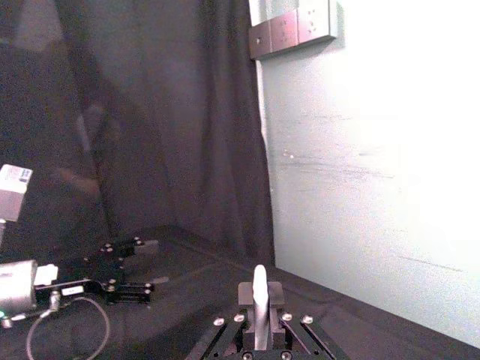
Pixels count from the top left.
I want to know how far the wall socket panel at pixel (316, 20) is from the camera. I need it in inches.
In camera coordinates, the wall socket panel at pixel (316, 20) has a depth of 28.0 inches.
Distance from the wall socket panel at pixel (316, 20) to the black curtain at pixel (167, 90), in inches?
The segment joining the black curtain at pixel (167, 90) and the wall socket panel at pixel (316, 20) has a length of 16.9 inches.
